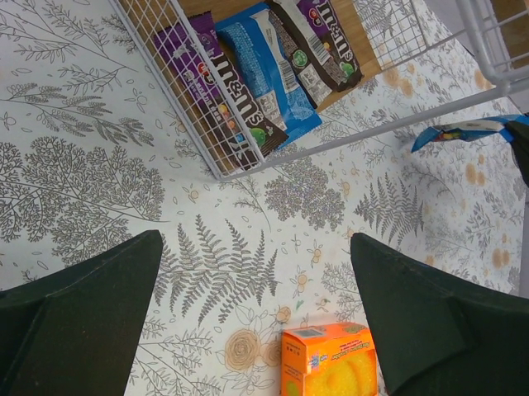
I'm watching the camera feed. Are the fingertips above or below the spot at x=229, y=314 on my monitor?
Above

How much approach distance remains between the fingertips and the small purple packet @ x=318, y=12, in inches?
12.4 inches

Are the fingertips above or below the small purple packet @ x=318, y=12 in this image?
Below

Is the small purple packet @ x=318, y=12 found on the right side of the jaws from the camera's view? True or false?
True

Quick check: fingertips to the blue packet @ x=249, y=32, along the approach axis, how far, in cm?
23.1 centimeters

